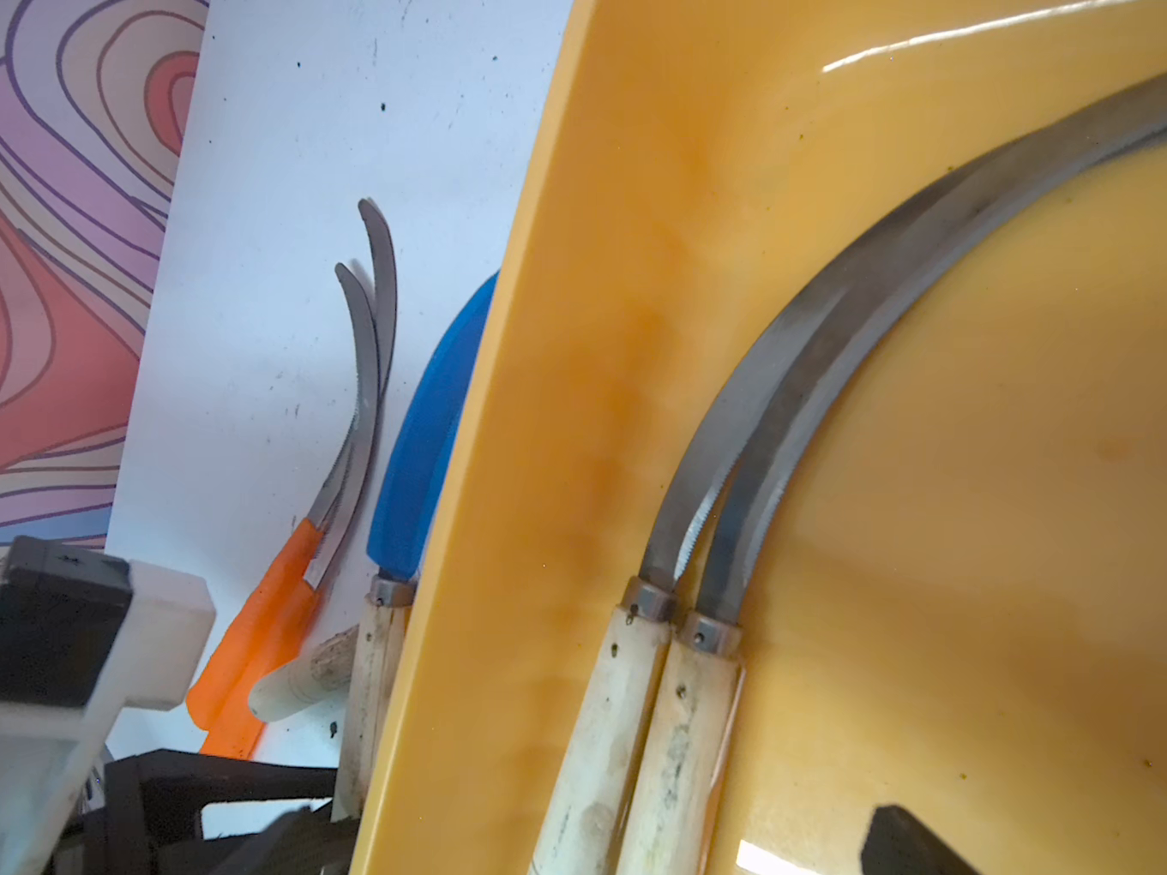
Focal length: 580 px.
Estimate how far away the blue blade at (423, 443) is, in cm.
22.8
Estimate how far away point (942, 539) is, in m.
0.138
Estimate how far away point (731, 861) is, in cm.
15.7
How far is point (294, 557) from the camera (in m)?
0.316
